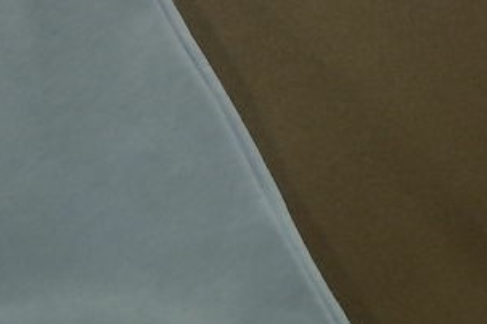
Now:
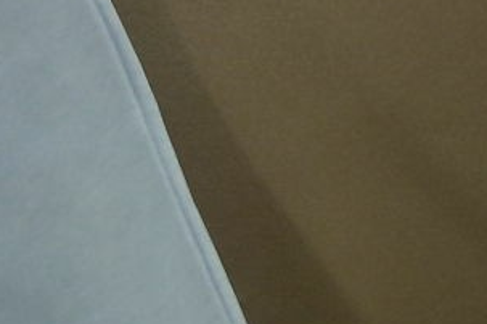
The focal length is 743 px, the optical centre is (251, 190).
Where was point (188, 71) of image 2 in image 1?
[303, 156]
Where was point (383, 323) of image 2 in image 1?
out of view
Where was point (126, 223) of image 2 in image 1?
[246, 316]
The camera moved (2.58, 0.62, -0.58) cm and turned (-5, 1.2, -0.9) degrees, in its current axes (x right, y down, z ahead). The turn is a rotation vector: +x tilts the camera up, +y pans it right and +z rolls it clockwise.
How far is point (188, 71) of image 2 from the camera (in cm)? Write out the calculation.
Match in image 1: (303, 156)
Lens distortion: small
With the camera's turn undone = (303, 156) rotated by (5, -1.2, 0.9) degrees = (289, 91)
Shift in x = 289 − 188 = 101 px
Pixels from centre = 289 − 251 = 38 px
Depth = (focal length × move right − pixels from centre × move ahead) ÷ shift = (743 × 2.58 − 38 × (-0.58)) ÷ 101 = (1916.94 − (-22.04)) ÷ 101 = 1938.98 ÷ 101 = 19.2 cm
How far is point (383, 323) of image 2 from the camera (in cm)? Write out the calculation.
Match in image 1: out of view, so can't triangulate
Depth by eye ≈ 18.2 cm
